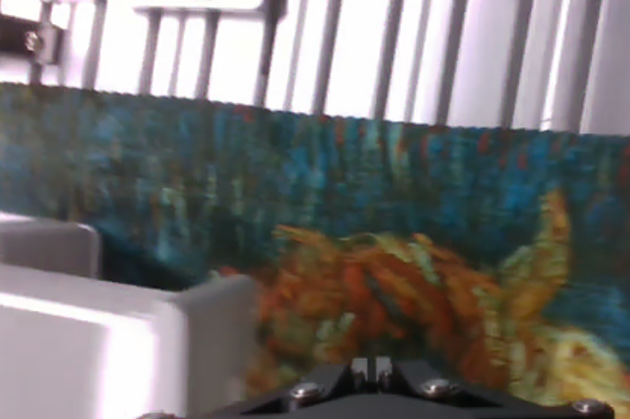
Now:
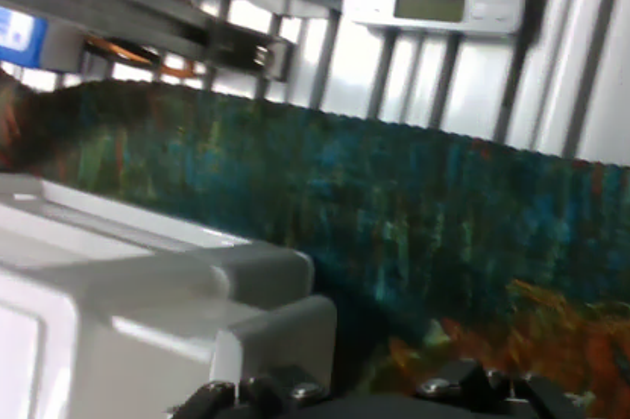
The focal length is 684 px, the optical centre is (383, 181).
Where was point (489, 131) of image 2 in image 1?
[250, 96]
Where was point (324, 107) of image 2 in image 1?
[96, 86]
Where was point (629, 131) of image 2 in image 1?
[364, 87]
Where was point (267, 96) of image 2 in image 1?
[42, 80]
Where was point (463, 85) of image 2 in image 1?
[224, 57]
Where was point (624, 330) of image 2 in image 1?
[371, 256]
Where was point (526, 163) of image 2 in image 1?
[281, 122]
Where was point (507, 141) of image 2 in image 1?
[266, 105]
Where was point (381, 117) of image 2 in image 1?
[152, 92]
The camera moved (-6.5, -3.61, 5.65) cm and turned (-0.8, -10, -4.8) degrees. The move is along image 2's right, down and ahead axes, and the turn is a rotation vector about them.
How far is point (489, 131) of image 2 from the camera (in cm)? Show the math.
Same point in image 1: (250, 96)
Lens distortion: small
Without the rotation = (250, 96) rotated by (0.8, 10, 4.8) degrees = (379, 82)
Shift in x = 379 − 489 = -110 px
Pixels from centre = 379 − 383 = -4 px
Depth = (focal length × move right − pixels from centre × move ahead) / shift = (684 × (-6.5) − (-4) × 5.65) / (-110) = (-4446 − (-22.6)) / (-110) = -4423.4 / (-110) = 40.2 cm
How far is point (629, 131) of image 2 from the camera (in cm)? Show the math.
Same point in image 1: (364, 87)
Lens distortion: small
Without the rotation = (364, 87) rotated by (0.8, 10, 4.8) degrees = (493, 80)
Shift in x = 493 − 629 = -136 px
Pixels from centre = 493 − 383 = 110 px
Depth = (focal length × move right − pixels from centre × move ahead) / shift = (684 × (-6.5) − 110 × 5.65) / (-136) = (-4446 − 621.5) / (-136) = -5067.5 / (-136) = 37.3 cm
